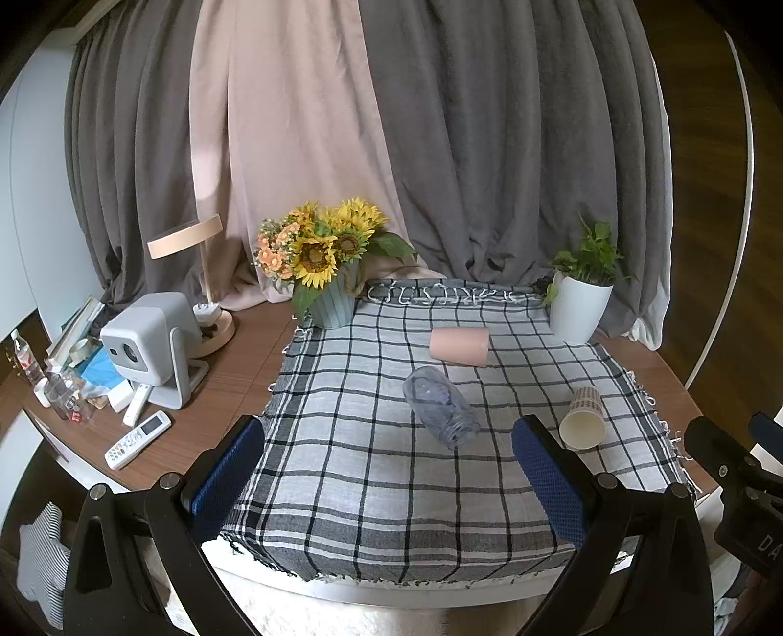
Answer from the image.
If the camera pans right, does the white potted plant leave the frame earlier or later than whatever is at the centre right now? -> later
Suppose wrapping paper unrolled sideways across the frame reached the pink cup at (459,346) first and the white potted plant second. Which edge, left or right, did it start at? -> left
If the robot clears objects from left to right in the image, which does it pick first, the sunflower vase or the projector? -> the projector
Would lifting the projector straight up in the picture leave it on the left side of the image? -> yes
